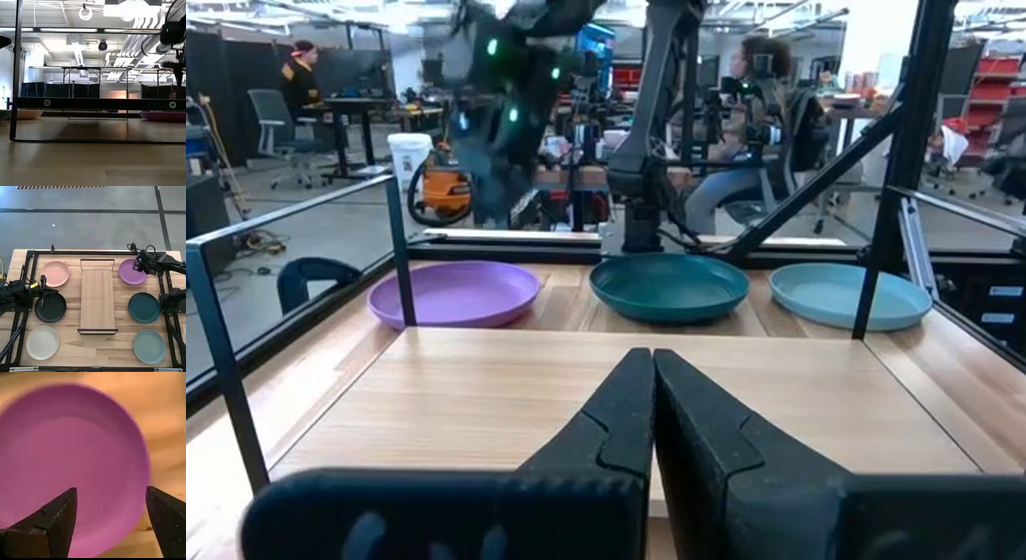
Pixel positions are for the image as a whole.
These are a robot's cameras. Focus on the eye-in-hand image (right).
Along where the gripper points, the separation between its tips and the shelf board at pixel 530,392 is 28.0 centimeters.
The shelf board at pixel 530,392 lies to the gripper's left.
